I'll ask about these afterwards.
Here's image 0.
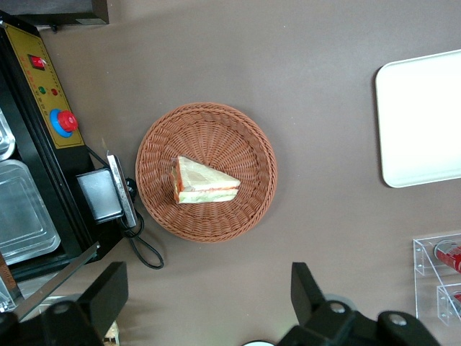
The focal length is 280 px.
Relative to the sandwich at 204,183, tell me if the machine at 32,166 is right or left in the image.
left

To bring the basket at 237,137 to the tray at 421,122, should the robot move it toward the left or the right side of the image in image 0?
right

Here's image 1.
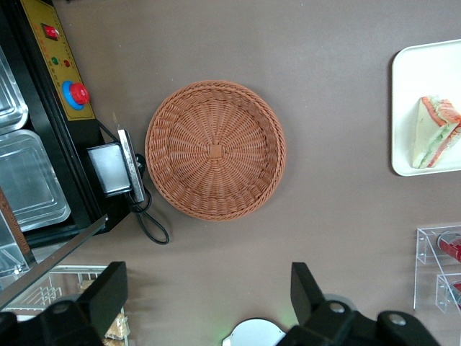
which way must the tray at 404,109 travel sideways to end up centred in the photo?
left

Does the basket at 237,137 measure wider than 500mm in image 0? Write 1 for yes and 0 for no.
0

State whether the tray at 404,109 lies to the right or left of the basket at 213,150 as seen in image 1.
right

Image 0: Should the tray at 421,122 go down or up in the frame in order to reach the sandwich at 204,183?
down

